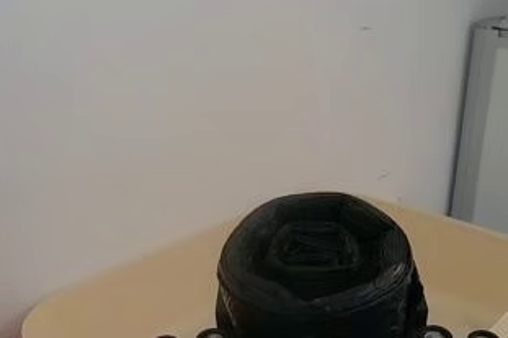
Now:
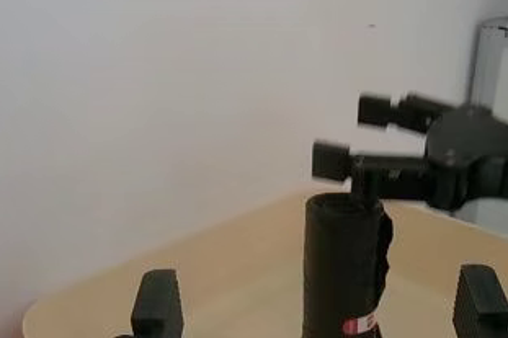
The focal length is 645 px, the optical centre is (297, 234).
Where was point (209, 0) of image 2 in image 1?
[203, 6]
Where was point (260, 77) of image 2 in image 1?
[255, 81]
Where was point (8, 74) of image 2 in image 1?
[5, 82]
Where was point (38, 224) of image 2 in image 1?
[36, 230]
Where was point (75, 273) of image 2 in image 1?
[74, 278]
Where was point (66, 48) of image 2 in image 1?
[61, 56]
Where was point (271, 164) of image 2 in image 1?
[267, 166]
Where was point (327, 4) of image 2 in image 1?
[320, 7]
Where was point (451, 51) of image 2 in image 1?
[446, 51]
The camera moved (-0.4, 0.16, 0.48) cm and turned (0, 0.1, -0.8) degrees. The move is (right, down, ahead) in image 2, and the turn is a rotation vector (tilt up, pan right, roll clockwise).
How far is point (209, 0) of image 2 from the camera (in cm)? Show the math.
Match in image 1: (203, 6)
Lens distortion: small
With the camera's turn undone = (203, 6) rotated by (0, -0.1, 0.8) degrees = (205, 5)
Shift in y = 5 - 0 = 5 px, too small to triangulate
Depth ≈ 46.7 cm
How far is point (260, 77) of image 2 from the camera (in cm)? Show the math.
Match in image 1: (255, 81)
Lens distortion: small
With the camera's turn undone = (255, 81) rotated by (0, -0.1, 0.8) degrees = (256, 80)
Shift in x = 256 - 260 = -4 px, too small to triangulate
Depth ≈ 54.0 cm
